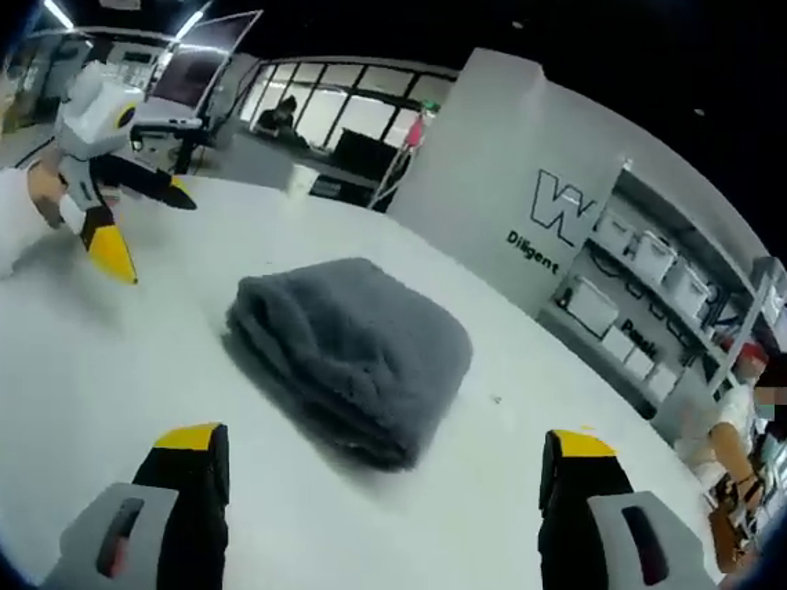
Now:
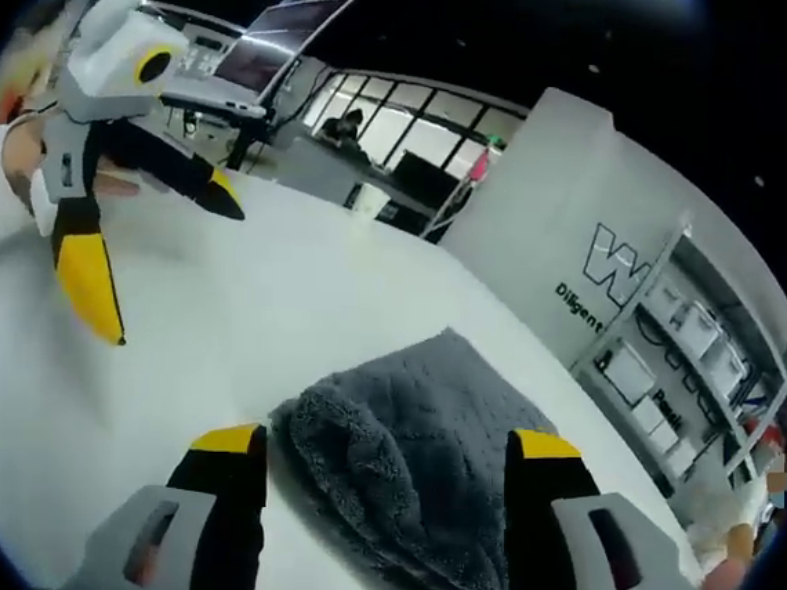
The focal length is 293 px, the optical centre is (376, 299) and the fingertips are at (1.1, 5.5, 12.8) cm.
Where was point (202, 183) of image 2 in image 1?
[164, 187]
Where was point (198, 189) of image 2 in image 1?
[161, 193]
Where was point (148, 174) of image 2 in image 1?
[126, 188]
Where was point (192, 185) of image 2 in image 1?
[157, 190]
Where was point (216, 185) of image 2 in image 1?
[174, 188]
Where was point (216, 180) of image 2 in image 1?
[174, 184]
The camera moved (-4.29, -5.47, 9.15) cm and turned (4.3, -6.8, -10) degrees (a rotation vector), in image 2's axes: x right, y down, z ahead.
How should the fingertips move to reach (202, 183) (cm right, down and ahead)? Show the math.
In image 1: (164, 187)
Lens distortion: too large to triangulate
Estimated depth ~ 18.2 cm
Right of the camera ~ -13.3 cm
Down from the camera ~ -8.9 cm
Offset = (right, down, depth) - fingertips = (-13.3, -8.9, 18.2) - (1.1, 5.5, 12.8) = (-14.4, -14.4, 5.4) cm
Between the fingers? no
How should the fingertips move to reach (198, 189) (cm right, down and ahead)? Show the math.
In image 1: (161, 193)
Lens distortion: too large to triangulate
Estimated depth ~ 18.5 cm
Right of the camera ~ -13.8 cm
Down from the camera ~ -8.5 cm
Offset = (right, down, depth) - fingertips = (-13.8, -8.5, 18.5) - (1.1, 5.5, 12.8) = (-14.9, -14.0, 5.7) cm
Between the fingers? no
